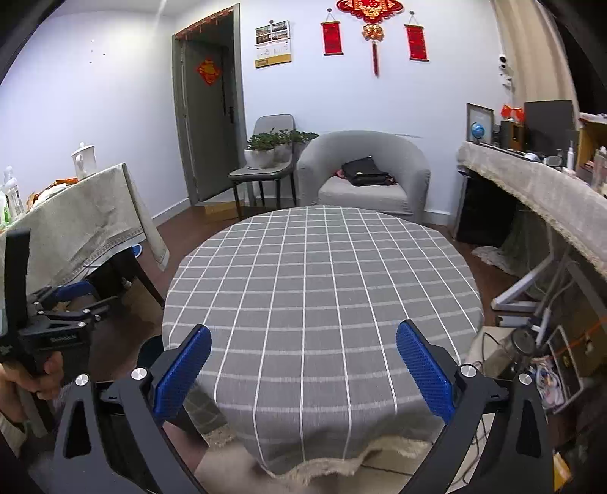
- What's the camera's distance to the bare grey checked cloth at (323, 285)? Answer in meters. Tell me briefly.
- I'd say 0.31 m.
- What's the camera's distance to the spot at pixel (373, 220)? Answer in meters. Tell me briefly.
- I'd say 0.48 m.
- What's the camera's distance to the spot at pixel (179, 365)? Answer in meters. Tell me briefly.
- I'd say 0.07 m.
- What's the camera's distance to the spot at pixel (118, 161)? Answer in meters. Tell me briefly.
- I'd say 1.41 m.
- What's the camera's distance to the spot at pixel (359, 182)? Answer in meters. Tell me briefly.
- I'd say 1.26 m.
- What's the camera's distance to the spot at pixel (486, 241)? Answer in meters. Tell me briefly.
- I'd say 1.28 m.
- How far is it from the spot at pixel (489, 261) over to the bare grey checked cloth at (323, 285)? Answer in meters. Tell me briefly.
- That's roughly 1.44 m.
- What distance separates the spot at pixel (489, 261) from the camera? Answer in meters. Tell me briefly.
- It's 1.14 m away.
